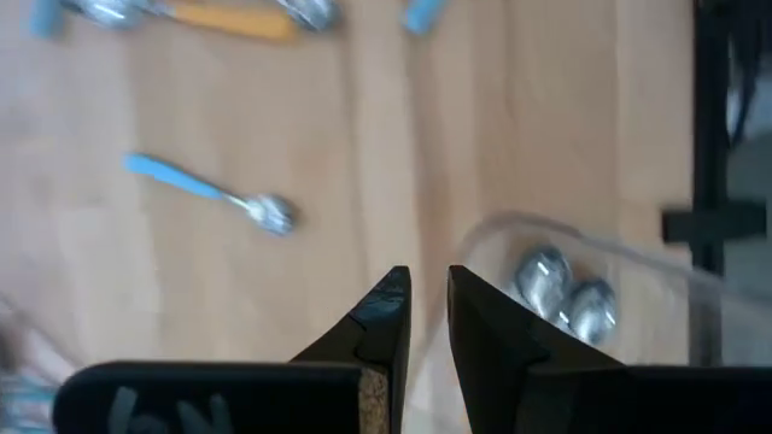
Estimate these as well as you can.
Query: If the gripper moved sideways into the light-blue handle @ x=142, y=164, which side of the gripper, left or right, would lead into the contact, as the camera sees it?
Result: left
Query: If the aim is to nudge the orange handle @ x=269, y=24 so it ends up nearer the light-blue handle @ x=142, y=164, should the gripper contact the orange handle @ x=269, y=24 on its left or right side from the camera's perspective?
Result: right
